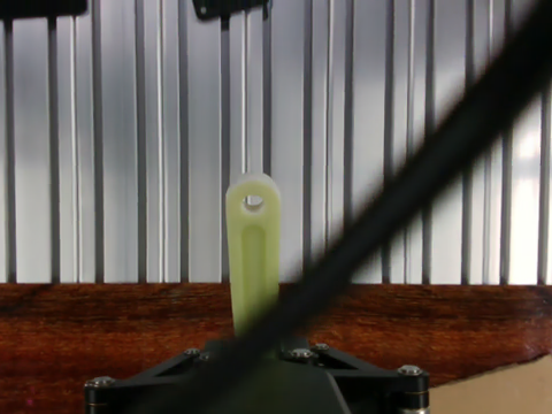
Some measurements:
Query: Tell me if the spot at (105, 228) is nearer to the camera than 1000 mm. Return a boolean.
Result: true
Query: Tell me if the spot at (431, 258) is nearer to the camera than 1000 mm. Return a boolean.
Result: true
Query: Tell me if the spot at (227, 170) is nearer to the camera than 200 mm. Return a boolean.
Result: false
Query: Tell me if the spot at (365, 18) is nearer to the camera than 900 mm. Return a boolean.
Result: true
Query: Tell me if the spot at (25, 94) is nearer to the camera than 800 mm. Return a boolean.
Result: true
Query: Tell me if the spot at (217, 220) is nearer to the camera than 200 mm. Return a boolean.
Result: false
